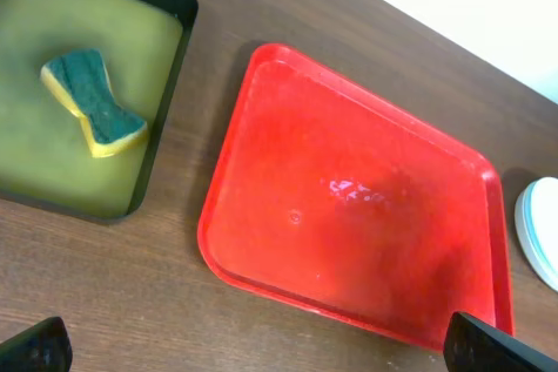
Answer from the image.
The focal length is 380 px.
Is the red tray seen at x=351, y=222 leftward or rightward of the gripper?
Right.
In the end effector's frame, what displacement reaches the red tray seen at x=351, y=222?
10.3 cm to the right, 14.0 cm down, 30.9 cm forward.
